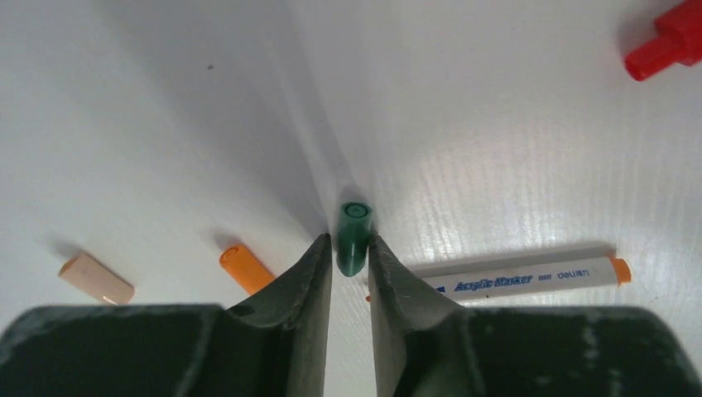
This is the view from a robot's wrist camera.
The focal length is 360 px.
In the picture, would the red cap at pixel (674, 47) be moved right or left to get to the green pen cap at pixel (354, 211)? -> left
Hey, in this wrist-cam shot, is the red cap at pixel (674, 47) down or up from the green pen cap at pixel (354, 211)? -> up
To reach the green pen cap at pixel (354, 211), which is stationary, would the red cap at pixel (674, 47) move closer to the camera or farther from the camera? -> farther
